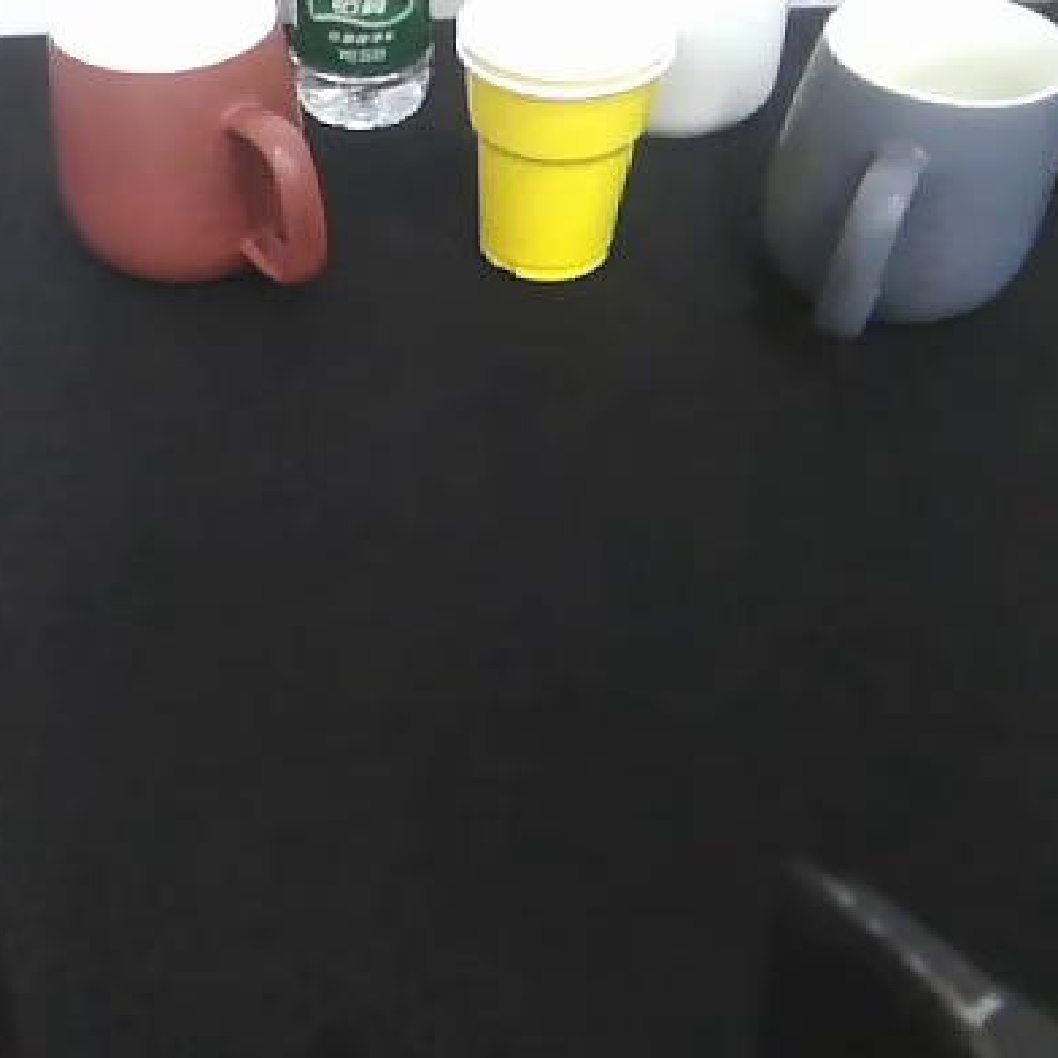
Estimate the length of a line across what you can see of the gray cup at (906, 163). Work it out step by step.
Actual span ≈ 8.5 cm
Endpoints: (783, 130), (1046, 202)
Apparent span = √((1046 − 783)² + (202 − 130)²) = 273 px
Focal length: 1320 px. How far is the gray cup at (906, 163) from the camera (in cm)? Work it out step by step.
Distance = focal length × actual span ÷ apparent span = 1320 × 8.5 ÷ 273 = 41.1 cm
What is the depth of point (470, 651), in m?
0.363
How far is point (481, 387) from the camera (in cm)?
44.0
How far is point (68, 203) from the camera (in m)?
0.479
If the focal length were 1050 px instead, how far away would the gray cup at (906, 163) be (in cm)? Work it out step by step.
Distance = focal length × actual span ÷ apparent span = 1050 × 8.5 ÷ 273 = 32.7 cm
